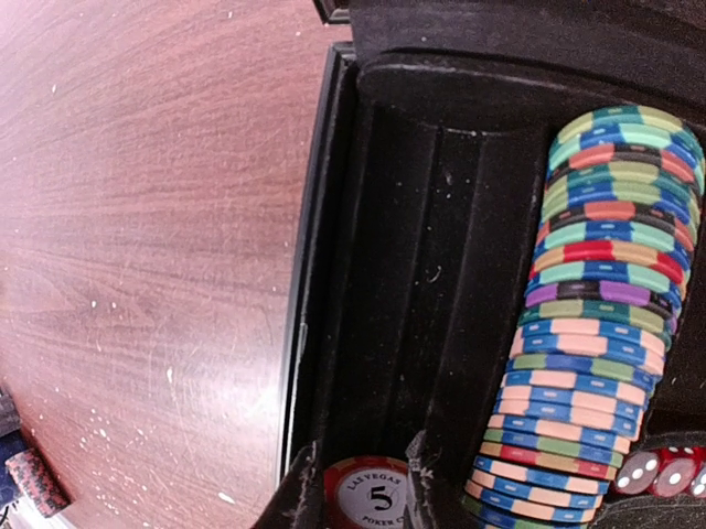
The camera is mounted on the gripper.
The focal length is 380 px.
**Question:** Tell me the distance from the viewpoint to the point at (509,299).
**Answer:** 9.5 cm

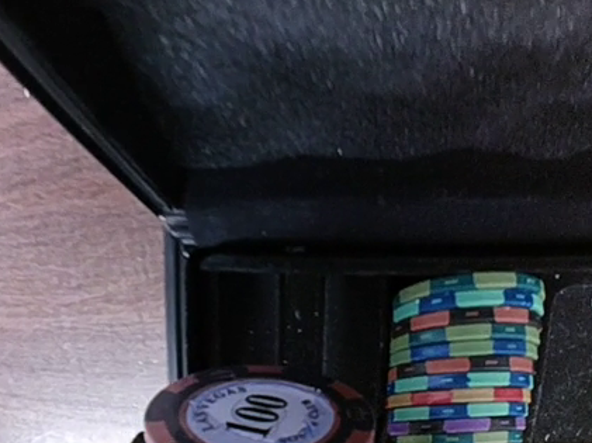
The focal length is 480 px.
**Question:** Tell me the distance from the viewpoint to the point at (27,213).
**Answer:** 14.5 cm

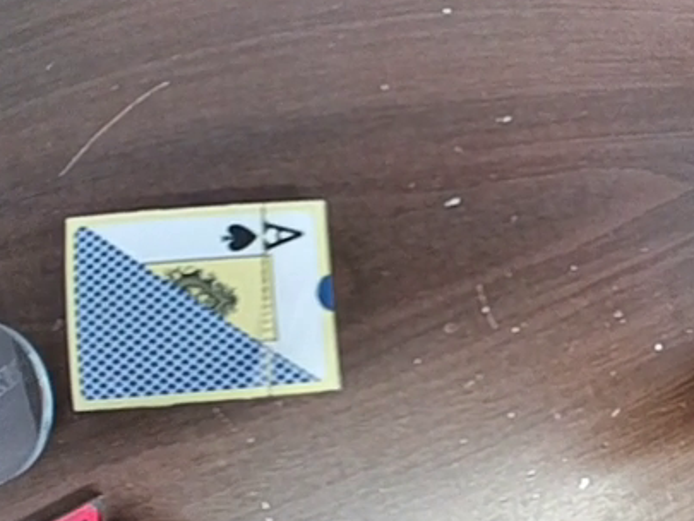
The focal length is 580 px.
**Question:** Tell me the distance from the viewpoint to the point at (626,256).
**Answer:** 23.9 cm

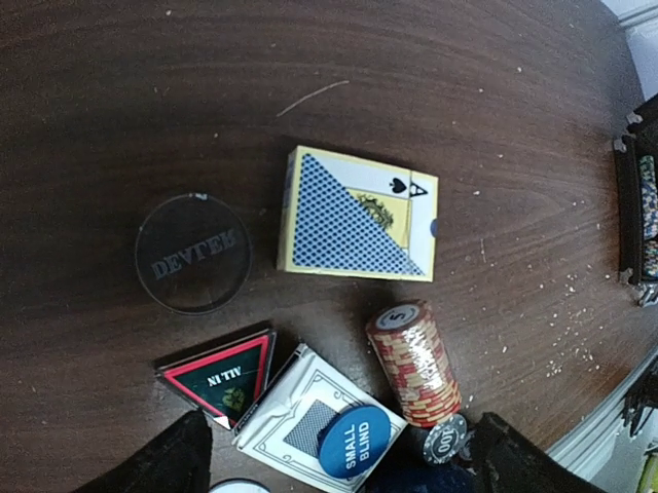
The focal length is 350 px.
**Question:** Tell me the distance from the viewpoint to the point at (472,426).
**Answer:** 23.7 cm

